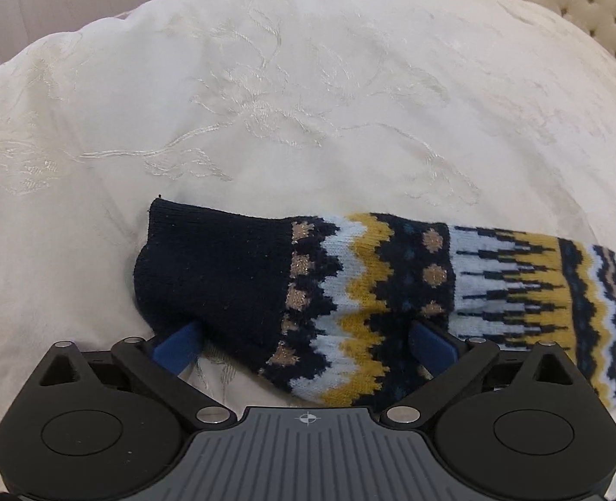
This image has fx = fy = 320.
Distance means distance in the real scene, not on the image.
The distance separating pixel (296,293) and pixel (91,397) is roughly 8.5 cm.
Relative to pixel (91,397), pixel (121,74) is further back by 10.2 cm.
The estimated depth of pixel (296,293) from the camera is 12.6 cm.
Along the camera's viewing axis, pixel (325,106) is 19.5 cm out.
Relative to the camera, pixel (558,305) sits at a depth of 14.2 cm.
